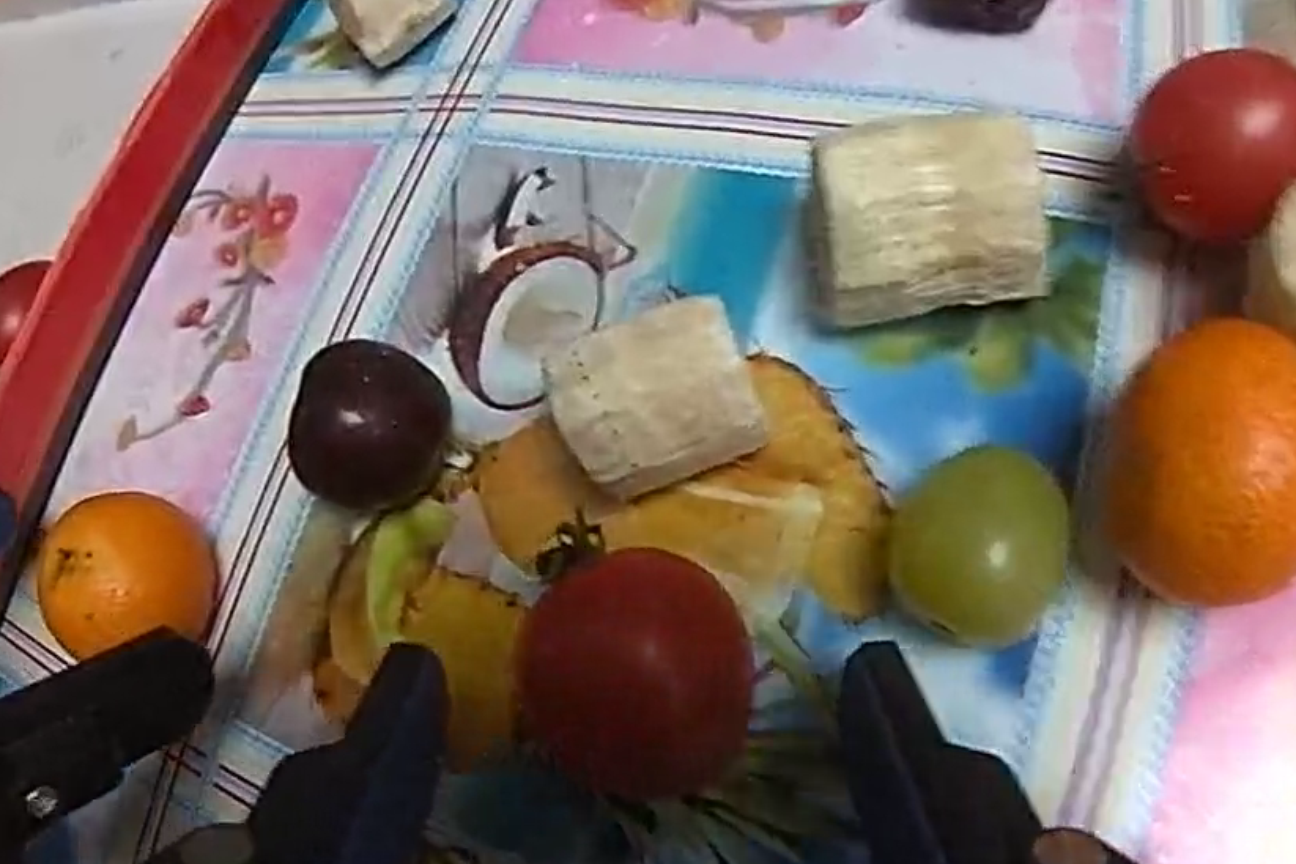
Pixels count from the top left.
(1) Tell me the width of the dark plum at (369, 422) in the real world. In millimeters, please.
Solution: Around 26 mm
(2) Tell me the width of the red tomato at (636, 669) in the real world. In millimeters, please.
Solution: Around 30 mm
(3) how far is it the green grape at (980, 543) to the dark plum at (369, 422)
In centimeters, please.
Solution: Around 9.1 cm
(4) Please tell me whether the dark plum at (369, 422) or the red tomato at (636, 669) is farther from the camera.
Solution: The dark plum
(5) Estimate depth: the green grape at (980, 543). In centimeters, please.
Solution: Around 11.1 cm
